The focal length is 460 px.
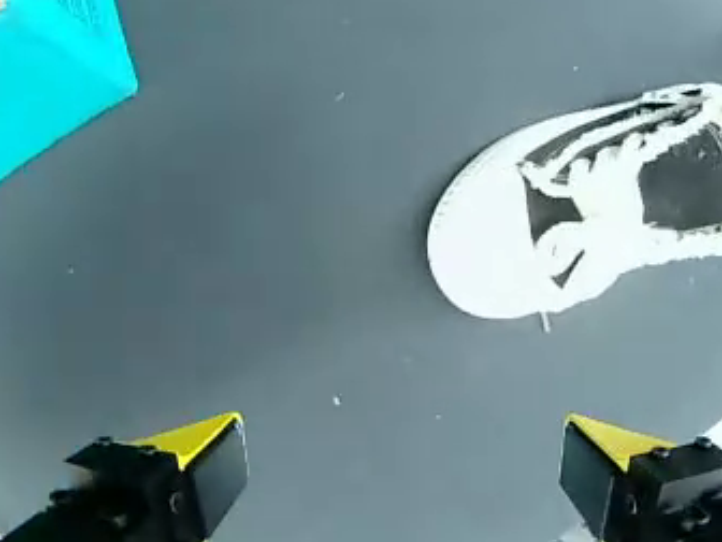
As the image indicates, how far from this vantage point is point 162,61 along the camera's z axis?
23.9cm

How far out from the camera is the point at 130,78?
229 mm

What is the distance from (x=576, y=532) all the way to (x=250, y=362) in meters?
1.194

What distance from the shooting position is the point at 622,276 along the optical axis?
0.288 m

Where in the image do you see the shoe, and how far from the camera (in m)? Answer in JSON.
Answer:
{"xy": [607, 194], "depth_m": 0.196}

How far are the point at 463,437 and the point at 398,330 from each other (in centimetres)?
9.4

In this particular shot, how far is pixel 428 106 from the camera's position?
25.7 cm

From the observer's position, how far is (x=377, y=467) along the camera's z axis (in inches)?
11.51

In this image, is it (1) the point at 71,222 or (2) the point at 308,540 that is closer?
(1) the point at 71,222

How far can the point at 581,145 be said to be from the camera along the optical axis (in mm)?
217

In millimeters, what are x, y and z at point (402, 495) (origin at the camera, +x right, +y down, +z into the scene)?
(27, 162, 299)

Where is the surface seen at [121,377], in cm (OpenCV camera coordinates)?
(-16.0, 7.0, 26.6)

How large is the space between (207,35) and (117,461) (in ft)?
0.816

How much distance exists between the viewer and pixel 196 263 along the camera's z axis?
26.0cm

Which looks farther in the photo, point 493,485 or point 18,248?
point 493,485

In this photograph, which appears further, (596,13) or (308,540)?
(308,540)

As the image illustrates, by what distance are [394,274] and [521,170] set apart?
9.6cm

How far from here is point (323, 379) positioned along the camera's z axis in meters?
0.278
